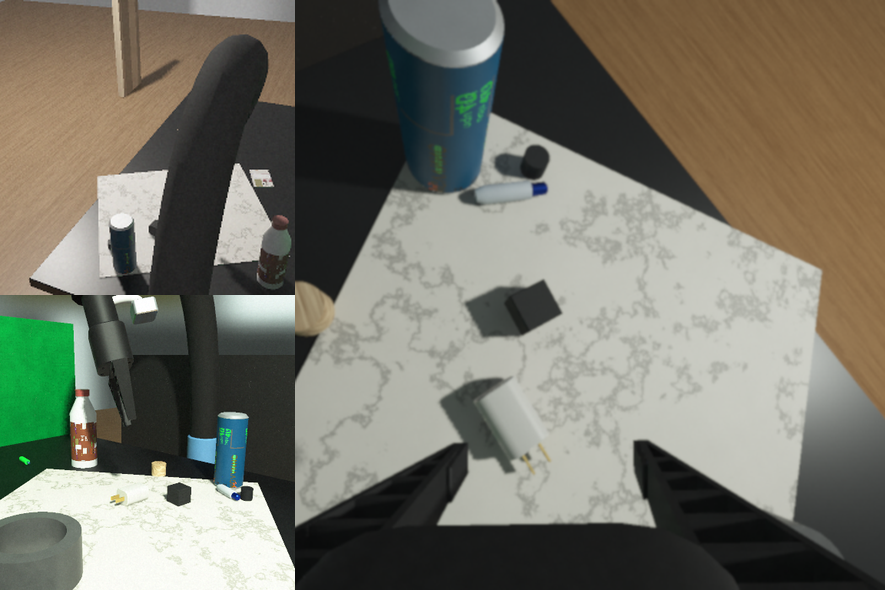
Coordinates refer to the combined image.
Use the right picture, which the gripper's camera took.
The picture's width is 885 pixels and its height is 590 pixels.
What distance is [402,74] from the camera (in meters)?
0.181

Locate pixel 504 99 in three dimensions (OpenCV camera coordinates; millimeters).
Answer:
(-71, -162, 323)

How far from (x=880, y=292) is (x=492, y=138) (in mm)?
1595

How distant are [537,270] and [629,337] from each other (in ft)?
0.295

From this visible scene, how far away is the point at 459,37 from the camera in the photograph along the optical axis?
169 mm

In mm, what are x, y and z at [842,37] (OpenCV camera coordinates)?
(1046, -1070, 1690)

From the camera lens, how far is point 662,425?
310 mm

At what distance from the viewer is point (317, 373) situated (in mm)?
238

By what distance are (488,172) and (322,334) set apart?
16.2 cm

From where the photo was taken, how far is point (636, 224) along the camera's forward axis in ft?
1.113

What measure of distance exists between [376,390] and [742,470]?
28.3cm

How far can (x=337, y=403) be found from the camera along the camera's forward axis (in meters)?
0.238

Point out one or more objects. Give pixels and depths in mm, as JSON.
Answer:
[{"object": "block", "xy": [532, 308], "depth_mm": 265}, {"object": "cap", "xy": [535, 161], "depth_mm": 297}, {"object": "can", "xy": [442, 83], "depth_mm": 179}, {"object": "plug", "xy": [511, 419], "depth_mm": 249}, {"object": "cylinder", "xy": [300, 309], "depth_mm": 222}]

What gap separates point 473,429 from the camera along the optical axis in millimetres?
263

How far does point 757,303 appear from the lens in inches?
14.42
